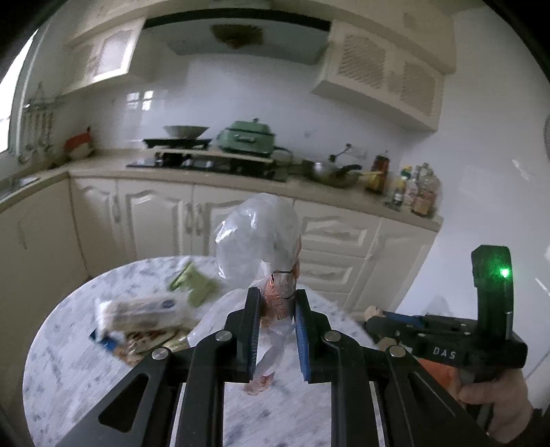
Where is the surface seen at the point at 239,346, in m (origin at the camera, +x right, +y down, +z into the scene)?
(-0.014, 0.037, 0.073)

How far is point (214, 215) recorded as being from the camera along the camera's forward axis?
85.2 centimetres

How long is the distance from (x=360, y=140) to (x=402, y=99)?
16.36 inches

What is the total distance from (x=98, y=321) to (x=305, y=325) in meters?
0.32

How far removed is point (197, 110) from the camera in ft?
3.55

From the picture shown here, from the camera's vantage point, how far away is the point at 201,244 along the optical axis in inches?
35.86

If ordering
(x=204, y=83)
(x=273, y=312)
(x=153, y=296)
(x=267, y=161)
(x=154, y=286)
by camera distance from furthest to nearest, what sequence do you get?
(x=204, y=83) > (x=267, y=161) > (x=154, y=286) > (x=153, y=296) > (x=273, y=312)

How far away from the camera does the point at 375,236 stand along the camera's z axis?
927 millimetres

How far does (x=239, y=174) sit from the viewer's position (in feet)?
2.73

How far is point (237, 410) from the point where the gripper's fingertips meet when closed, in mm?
162

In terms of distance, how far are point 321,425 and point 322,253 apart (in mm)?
809

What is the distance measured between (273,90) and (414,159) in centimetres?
96.6

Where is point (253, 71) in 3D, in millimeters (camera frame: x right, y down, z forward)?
(-147, -1013, 990)

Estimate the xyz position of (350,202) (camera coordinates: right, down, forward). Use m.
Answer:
(0.295, -0.169, 0.849)

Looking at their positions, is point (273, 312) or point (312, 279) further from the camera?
point (312, 279)

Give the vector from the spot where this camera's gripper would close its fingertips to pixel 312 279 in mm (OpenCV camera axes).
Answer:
(165, 134, 893)

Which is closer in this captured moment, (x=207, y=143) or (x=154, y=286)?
(x=154, y=286)

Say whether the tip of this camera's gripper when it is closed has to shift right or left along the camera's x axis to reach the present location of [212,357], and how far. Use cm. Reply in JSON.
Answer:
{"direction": "left", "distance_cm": 2.2}

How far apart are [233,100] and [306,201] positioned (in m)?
0.81

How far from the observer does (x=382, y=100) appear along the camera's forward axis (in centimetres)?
84.3

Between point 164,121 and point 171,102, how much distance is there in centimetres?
13.0

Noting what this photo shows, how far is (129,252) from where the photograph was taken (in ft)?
3.00

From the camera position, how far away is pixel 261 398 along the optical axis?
20.6 cm

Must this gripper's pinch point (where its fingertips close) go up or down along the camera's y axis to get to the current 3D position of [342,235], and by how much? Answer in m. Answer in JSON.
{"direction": "up", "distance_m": 0.072}

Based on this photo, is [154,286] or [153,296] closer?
[153,296]

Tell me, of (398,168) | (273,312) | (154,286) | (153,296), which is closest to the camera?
(273,312)

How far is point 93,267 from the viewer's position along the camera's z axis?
94.6cm
